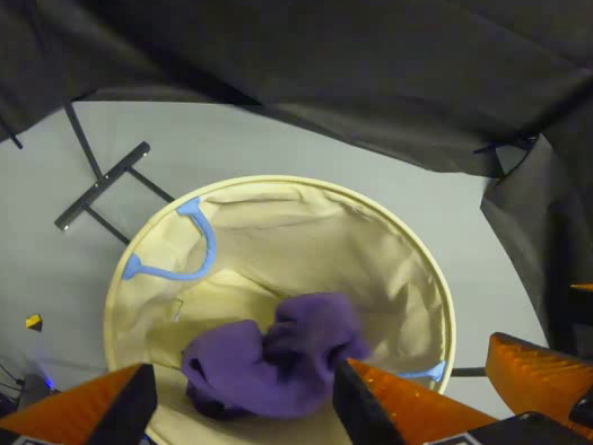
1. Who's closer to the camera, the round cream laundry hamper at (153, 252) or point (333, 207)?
The closer one is the round cream laundry hamper at (153, 252).
